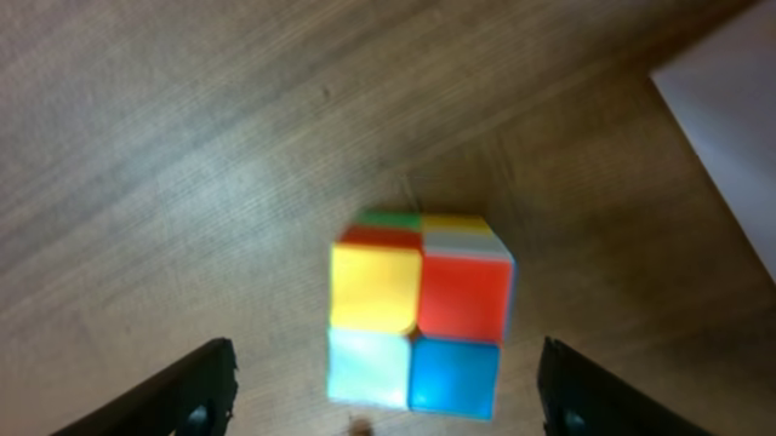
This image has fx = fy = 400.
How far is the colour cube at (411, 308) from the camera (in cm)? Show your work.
True span ≈ 4.9 cm
Endpoints: (333, 299), (507, 321)
Apparent span = √((507 − 333)² + (321 − 299)²) = 175 px
Distance from the camera = focal length × true span ÷ apparent span = 400 × 4.9 ÷ 175 = 11.2 cm
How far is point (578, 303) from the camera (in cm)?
15.8
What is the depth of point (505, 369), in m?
0.168
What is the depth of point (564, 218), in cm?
15.2
